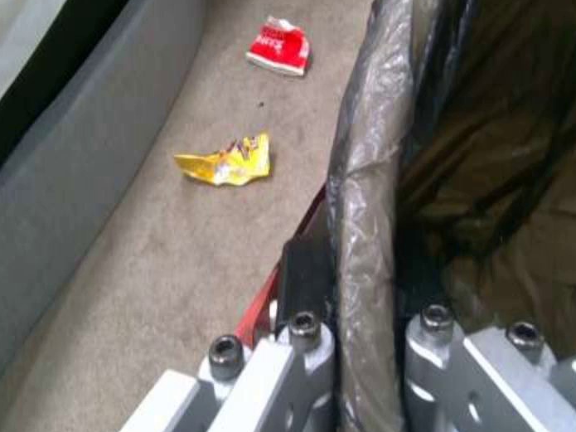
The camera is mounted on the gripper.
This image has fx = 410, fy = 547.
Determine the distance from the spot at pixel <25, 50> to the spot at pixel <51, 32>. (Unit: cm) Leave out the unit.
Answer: 6.1
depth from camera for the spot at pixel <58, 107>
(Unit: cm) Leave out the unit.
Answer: 75.1
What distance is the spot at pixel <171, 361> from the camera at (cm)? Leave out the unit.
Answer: 71.8
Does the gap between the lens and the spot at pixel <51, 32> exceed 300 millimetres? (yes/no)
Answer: Yes.
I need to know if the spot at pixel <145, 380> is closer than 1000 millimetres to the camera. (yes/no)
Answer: Yes.
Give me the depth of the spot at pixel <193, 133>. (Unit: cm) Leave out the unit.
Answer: 99.0
